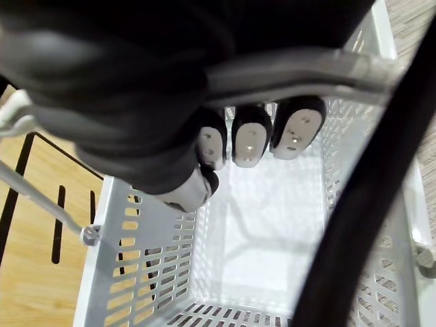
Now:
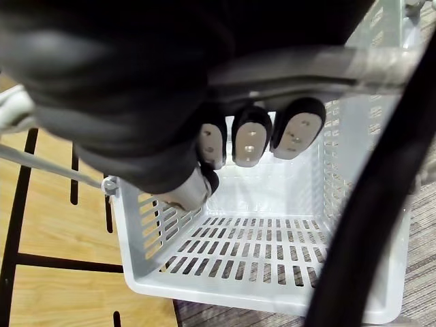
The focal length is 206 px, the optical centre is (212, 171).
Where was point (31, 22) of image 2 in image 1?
on the gripper
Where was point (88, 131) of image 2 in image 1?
on the gripper
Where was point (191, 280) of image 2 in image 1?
out of view
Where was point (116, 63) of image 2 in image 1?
on the gripper
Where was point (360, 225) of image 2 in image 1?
on the gripper
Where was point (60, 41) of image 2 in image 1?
on the gripper
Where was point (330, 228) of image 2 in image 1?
hidden
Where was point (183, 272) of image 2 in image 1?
out of view
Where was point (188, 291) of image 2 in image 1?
out of view
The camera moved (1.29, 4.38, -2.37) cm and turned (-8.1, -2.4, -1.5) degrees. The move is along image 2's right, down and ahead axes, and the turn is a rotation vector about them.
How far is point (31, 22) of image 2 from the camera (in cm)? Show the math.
Same point in image 1: it moves with the camera, so can't triangulate
Estimated depth ≈ 3.9 cm
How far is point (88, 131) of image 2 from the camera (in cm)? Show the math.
Same point in image 1: it moves with the camera, so can't triangulate
Estimated depth ≈ 5.5 cm
